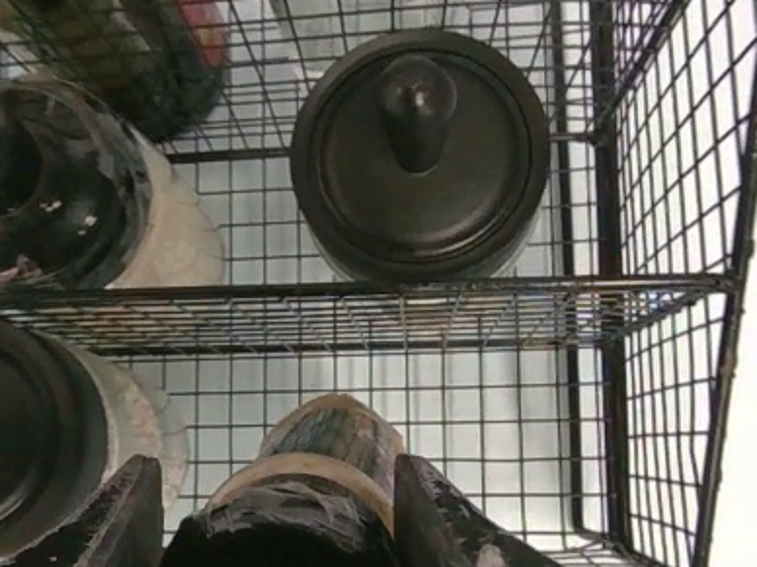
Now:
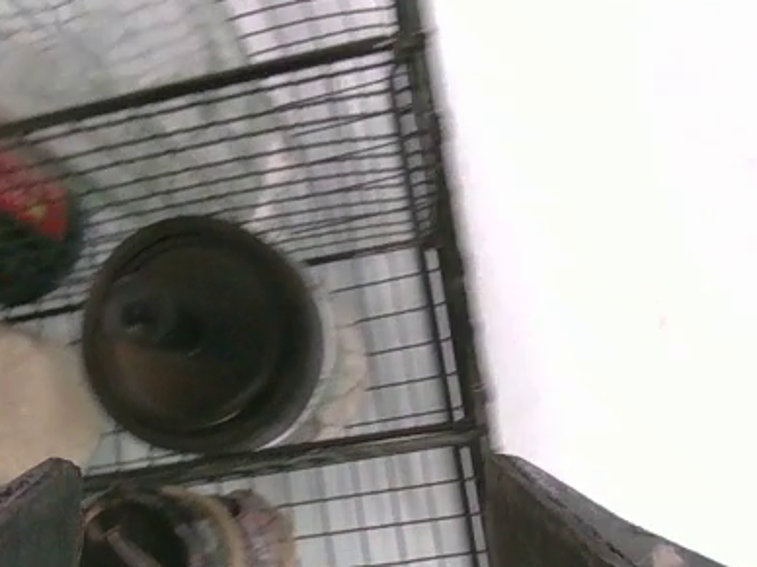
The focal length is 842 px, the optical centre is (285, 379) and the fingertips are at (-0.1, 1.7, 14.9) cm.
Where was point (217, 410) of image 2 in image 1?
[432, 234]
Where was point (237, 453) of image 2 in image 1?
[414, 295]
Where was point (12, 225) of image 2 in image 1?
[173, 46]
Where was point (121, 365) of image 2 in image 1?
[330, 177]
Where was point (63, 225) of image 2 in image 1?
[220, 57]
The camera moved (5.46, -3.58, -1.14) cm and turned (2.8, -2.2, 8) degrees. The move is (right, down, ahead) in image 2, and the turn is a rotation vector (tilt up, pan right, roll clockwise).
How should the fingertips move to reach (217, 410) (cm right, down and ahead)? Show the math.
Match in image 1: (432, 234)
Lens distortion: small
Without the rotation = (432, 234) rotated by (-2.8, 2.2, -8) degrees = (445, 254)
Disparity in x = 445 - 217 = 228 px
Pixels from centre = 445 - 285 = 160 px
Depth = (focal length * move right - pixels from centre * move ahead) / disparity = (842 * 5.46 - 160 * (-1.14)) / 228 = (4597.32 - (-182.4)) / 228 = 4779.72 / 228 = 21.0 cm
Right of the camera = (x - centre x) * depth / focal length = (217 - 285) * 21.0 / 842 = -1.7 cm
Down from the camera = (y - centre y) * depth / focal length = (410 - 379) * 21.0 / 842 = 0.8 cm
From the fingertips = (right, down, depth) - fingertips = (-1.7, 0.8, 21.0) - (-0.1, 1.7, 14.9) = (-1.6, -0.9, 6.1) cm
Is that point where the fingertips would close? no
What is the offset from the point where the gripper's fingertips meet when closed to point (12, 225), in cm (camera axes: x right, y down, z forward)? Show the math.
Match in image 1: (173, 46)
Lens distortion: small
Without the rotation = (173, 46) rotated by (-2.8, 2.2, -8) degrees = (166, 110)
Disparity in x = 166 - 12 = 154 px
Pixels from centre = 166 - 285 = -119 px
Depth = (focal length * move right - pixels from centre * move ahead) / disparity = (842 * 5.46 - (-119) * (-1.14)) / 154 = (4597.32 - 135.66) / 154 = 4461.66 / 154 = 29.0 cm
Right of the camera = (x - centre x) * depth / focal length = (12 - 285) * 29.0 / 842 = -9.4 cm
Down from the camera = (y - centre y) * depth / focal length = (225 - 379) * 29.0 / 842 = -5.3 cm
From the fingertips = (right, down, depth) - fingertips = (-9.4, -5.3, 29.0) - (-0.1, 1.7, 14.9) = (-9.3, -7.0, 14.1) cm
Is that point where the fingertips would close? no
